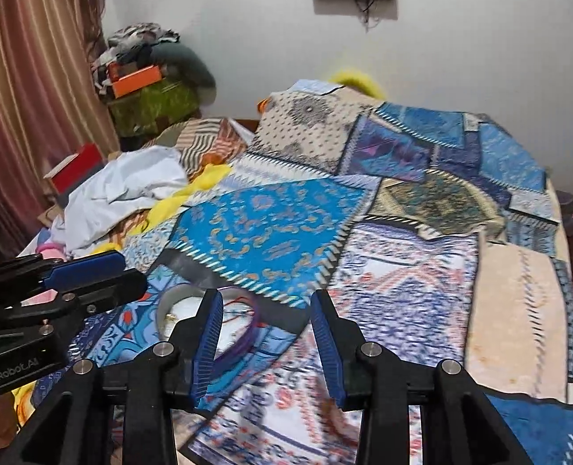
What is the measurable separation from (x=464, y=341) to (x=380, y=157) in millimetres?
483

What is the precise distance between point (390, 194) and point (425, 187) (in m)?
0.068

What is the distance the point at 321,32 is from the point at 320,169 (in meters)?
1.059

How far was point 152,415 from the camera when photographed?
51 millimetres

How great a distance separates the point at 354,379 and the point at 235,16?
1.712 m

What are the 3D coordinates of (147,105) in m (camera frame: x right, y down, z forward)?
(-0.768, -0.722, 1.278)

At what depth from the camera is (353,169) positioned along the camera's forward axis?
569 mm

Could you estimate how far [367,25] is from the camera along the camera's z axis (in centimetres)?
100.9

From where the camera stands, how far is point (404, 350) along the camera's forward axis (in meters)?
0.190

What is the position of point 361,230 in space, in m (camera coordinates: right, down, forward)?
(0.093, -0.002, 0.333)

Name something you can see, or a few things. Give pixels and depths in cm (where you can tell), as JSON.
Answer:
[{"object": "bright blue panel", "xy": [268, 234], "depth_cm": 35.1}, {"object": "curtain", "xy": [6, 84]}, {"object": "bedspread", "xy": [405, 282], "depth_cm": 25.2}]

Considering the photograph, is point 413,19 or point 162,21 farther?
point 162,21

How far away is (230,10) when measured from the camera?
1157 mm

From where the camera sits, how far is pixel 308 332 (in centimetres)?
25.2

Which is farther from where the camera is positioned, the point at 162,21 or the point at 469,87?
the point at 162,21

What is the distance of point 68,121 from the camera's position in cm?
121.9

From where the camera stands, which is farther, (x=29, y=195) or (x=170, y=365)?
(x=29, y=195)

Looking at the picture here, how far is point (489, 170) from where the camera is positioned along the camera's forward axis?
1.634ft
